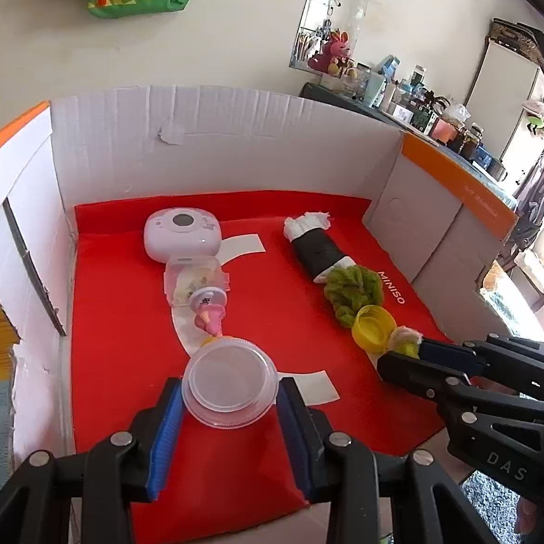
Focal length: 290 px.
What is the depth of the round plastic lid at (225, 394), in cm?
12.9
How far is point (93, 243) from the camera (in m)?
0.186
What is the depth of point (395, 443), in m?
0.125
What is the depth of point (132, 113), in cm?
13.6
